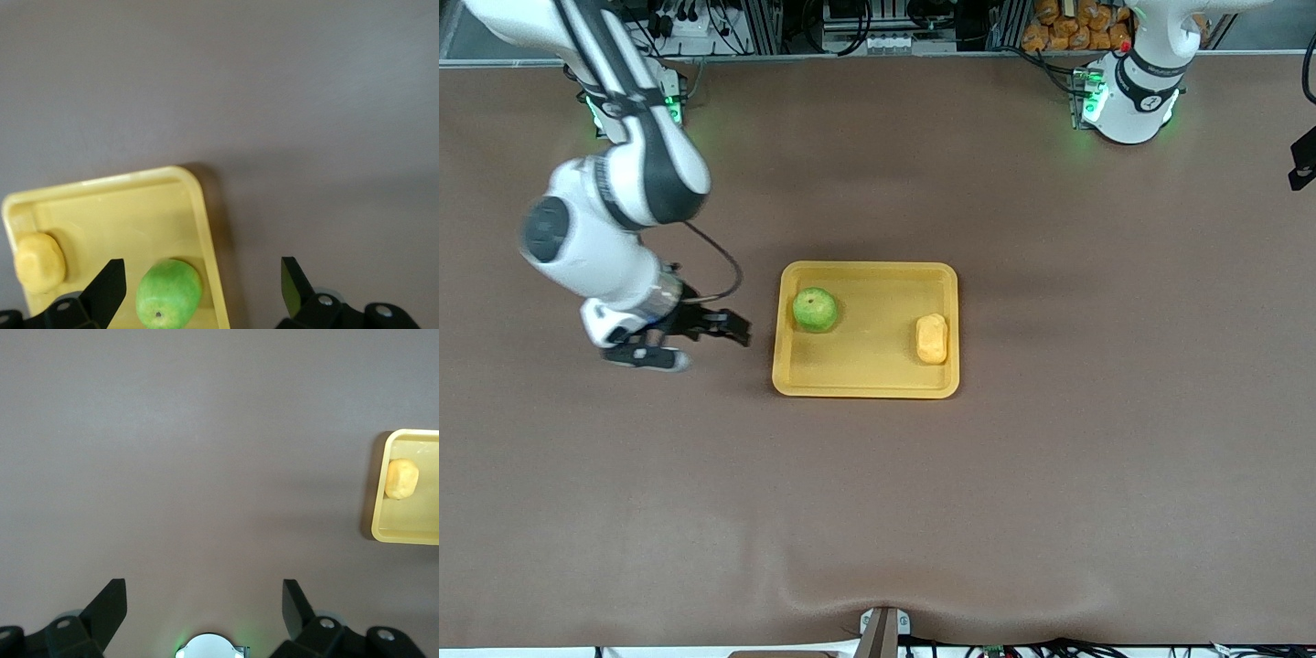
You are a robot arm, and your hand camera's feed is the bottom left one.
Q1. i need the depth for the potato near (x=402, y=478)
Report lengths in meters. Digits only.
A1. 0.571

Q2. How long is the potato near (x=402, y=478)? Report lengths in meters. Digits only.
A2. 0.091

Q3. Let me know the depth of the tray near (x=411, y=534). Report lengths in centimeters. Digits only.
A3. 62.3

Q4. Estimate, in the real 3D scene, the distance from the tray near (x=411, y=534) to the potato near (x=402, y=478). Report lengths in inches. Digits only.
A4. 6.0

